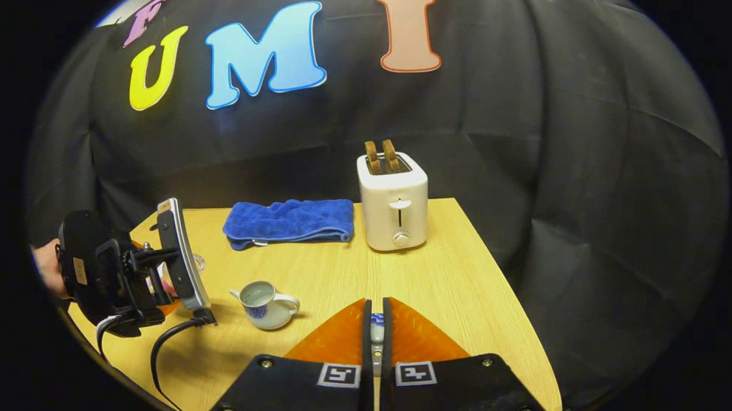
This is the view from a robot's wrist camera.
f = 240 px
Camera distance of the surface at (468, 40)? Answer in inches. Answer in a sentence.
The distance between the lens and the surface at (468, 40) is 16.9 in.
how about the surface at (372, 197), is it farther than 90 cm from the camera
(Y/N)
N
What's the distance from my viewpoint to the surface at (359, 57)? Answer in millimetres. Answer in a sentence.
The distance between the lens and the surface at (359, 57) is 470 mm.
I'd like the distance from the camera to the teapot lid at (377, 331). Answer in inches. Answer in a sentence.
The depth of the teapot lid at (377, 331) is 4.0 in.
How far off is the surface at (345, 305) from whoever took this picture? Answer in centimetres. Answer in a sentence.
The camera is separated from the surface at (345, 305) by 34.1 cm.
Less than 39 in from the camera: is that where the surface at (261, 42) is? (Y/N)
Y
